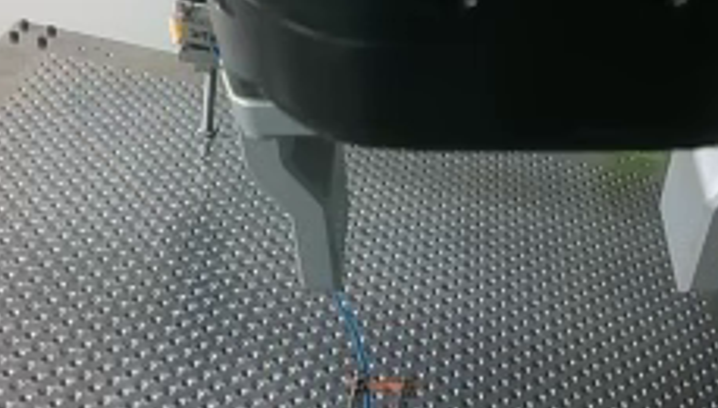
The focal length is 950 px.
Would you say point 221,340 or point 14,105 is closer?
point 221,340

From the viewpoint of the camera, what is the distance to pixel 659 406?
76.4 cm

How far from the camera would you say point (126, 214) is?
86.4 centimetres

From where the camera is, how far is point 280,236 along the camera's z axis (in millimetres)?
873

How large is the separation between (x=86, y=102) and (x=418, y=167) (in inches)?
13.71

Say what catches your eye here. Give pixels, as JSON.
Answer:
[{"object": "small clip", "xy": [377, 387]}]

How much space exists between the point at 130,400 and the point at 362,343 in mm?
185

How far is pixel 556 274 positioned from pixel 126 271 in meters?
0.388

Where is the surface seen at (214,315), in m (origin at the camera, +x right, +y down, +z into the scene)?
(-0.115, 0.090, 0.776)

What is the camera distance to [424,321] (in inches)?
31.76

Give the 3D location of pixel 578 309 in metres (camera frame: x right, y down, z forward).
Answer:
(0.200, 0.096, 0.852)

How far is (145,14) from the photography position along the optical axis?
5.391 ft

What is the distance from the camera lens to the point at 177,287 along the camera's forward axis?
795 mm

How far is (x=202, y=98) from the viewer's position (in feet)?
3.469

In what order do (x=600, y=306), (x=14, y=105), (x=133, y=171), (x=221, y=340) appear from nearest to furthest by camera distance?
1. (x=221, y=340)
2. (x=600, y=306)
3. (x=133, y=171)
4. (x=14, y=105)

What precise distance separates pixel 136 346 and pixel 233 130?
33.6cm

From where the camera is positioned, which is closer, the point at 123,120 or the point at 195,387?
the point at 195,387

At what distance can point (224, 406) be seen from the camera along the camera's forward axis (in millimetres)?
697
